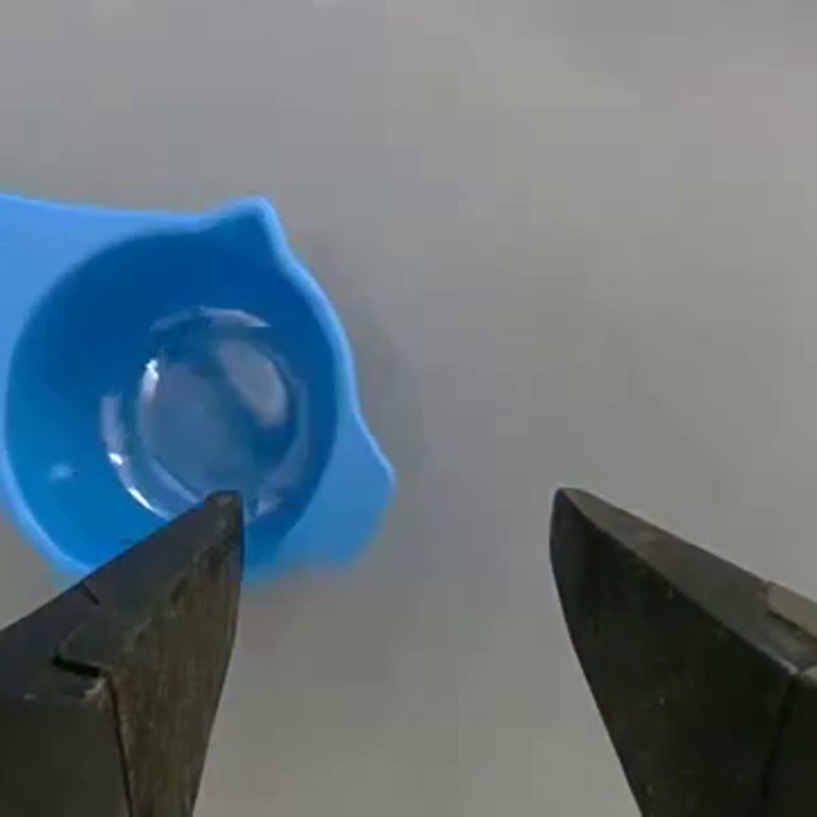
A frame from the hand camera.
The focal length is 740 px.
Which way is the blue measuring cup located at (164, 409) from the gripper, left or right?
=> left
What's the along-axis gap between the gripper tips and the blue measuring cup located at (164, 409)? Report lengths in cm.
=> 4.2 cm
